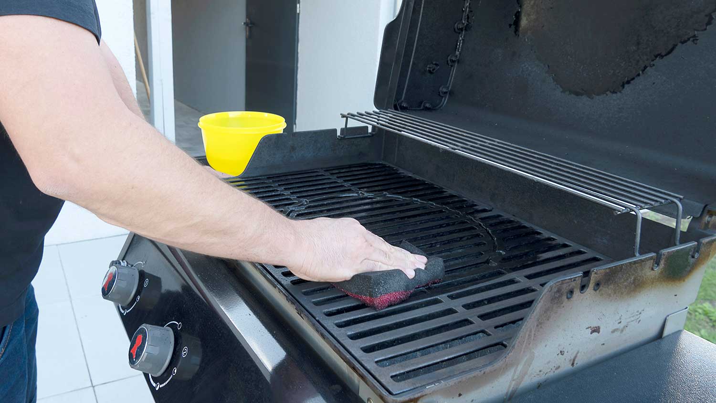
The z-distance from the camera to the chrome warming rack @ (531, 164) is 0.99 m.
